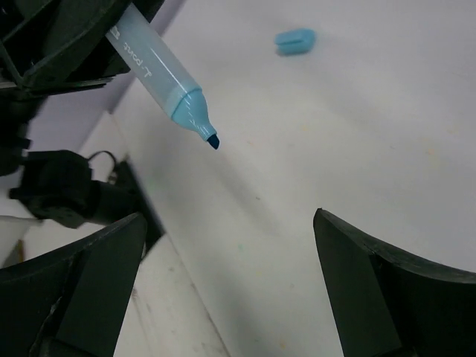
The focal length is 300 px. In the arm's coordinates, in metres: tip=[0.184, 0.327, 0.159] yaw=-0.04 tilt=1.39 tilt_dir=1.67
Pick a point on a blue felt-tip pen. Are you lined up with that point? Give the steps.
Blue felt-tip pen: at (136, 41)
Going straight down, the gripper lands at: (333, 261)
Offset right in the image ≈ -0.006 m
Offset up in the image ≈ 0.074 m
Image right, in the arm's axes = (cos(yaw), sin(yaw)) = (cos(-0.04), sin(-0.04)) = (0.999, -0.040)
Image up, in the arm's axes = (-sin(yaw), cos(yaw)) = (0.040, 0.999)
Move = offset right × image right + offset up × image up = -0.006 × (0.999, -0.040) + 0.074 × (0.040, 0.999) = (-0.003, 0.074) m
New position = tip + move = (0.184, 0.327) + (-0.003, 0.074) = (0.181, 0.401) m
Length of the move = √((-0.003)² + 0.074²) = 0.074 m
Lined up (within 0.02 m)? 0.074 ≥ 0.02, so no
